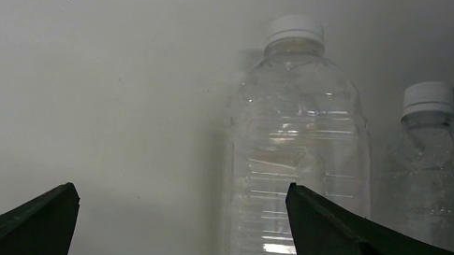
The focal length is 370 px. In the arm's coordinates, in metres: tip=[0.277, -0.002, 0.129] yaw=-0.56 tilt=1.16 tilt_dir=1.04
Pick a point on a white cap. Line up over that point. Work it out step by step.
White cap: at (432, 95)
Spot straight below the gripper: (198, 219)
Error right in the image ≈ 0.152 m
Error up in the image ≈ 0.072 m
Image right, in the arm's axes = (cos(yaw), sin(yaw)) = (cos(-0.56), sin(-0.56)) = (0.847, -0.531)
Image up, in the arm's axes = (-sin(yaw), cos(yaw)) = (0.531, 0.847)
Move = error right × image right + error up × image up = 0.152 × (0.847, -0.531) + 0.072 × (0.531, 0.847) = (0.167, -0.020) m
Goal = tip + move = (0.277, -0.002) + (0.167, -0.020) = (0.444, -0.022) m
Distance to move = √(0.167² + (-0.020)²) = 0.168 m
Lined up to begin with (within 0.02 m)? 0.168 ≥ 0.02, so no
